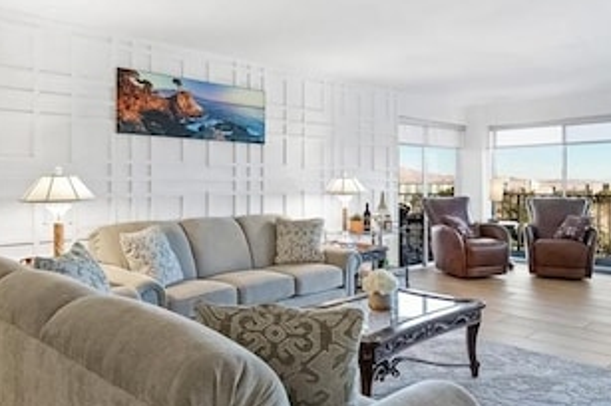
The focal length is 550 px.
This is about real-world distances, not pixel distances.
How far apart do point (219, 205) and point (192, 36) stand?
1.58m

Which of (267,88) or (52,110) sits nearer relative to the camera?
(52,110)

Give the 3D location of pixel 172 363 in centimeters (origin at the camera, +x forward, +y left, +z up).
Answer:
(110, 27, -32)

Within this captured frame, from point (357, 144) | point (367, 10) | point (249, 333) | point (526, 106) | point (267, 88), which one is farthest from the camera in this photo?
point (526, 106)

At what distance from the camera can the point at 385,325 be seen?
3.04 m

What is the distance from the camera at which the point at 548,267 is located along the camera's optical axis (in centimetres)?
680

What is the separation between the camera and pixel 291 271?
4.46 metres

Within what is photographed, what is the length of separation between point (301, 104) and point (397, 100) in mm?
1835

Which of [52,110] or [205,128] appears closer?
[52,110]

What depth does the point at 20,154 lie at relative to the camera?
380 cm

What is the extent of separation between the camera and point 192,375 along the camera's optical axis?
3.48 ft

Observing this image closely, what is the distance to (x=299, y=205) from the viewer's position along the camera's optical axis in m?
5.96

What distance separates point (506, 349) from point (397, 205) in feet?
11.2

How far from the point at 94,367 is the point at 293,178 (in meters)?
4.64

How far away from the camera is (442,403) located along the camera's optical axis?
158 cm

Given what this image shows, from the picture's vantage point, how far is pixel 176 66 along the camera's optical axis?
4.69 metres

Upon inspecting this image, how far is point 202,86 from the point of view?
487 centimetres

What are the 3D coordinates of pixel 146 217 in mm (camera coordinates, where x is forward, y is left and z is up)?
(4567, 1356, -118)

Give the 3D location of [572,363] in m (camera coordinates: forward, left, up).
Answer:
(3.76, -1.74, -1.04)

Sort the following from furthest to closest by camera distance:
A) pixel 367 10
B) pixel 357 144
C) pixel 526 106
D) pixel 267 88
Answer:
pixel 526 106
pixel 357 144
pixel 267 88
pixel 367 10

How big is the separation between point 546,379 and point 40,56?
4021 mm

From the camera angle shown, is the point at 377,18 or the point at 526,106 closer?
the point at 377,18

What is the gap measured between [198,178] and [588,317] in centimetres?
368
